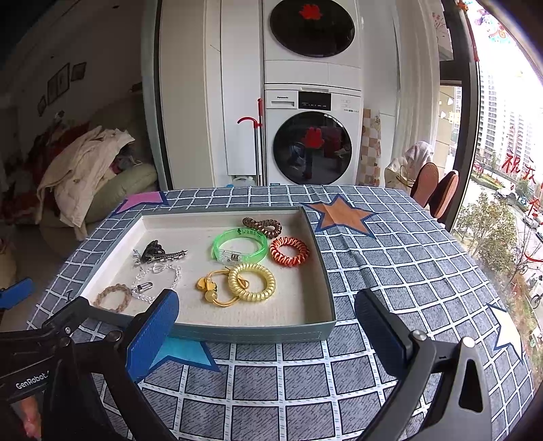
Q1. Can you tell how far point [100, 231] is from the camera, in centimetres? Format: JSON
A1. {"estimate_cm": 36.0}

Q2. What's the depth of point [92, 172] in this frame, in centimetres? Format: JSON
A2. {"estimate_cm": 77.3}

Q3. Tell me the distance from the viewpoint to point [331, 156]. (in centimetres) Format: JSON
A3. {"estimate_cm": 122.3}

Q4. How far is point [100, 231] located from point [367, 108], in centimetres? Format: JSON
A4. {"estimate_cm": 151.7}

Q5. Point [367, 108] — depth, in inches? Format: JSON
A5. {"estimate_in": 43.0}

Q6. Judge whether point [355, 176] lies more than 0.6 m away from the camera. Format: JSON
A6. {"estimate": true}

